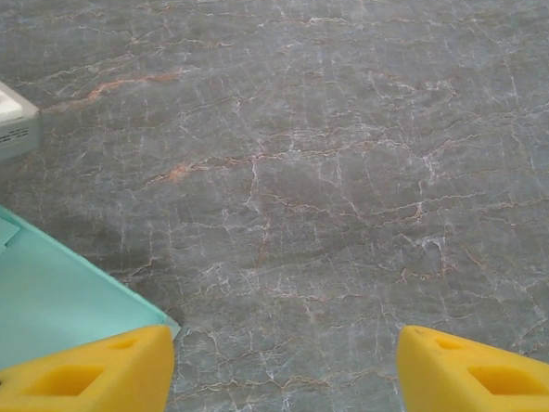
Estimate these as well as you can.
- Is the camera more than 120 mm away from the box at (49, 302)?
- yes
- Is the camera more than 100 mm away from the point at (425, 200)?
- yes
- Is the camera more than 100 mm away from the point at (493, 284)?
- yes
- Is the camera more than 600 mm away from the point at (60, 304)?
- no
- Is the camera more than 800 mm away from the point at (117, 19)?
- no
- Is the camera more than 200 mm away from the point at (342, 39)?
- yes
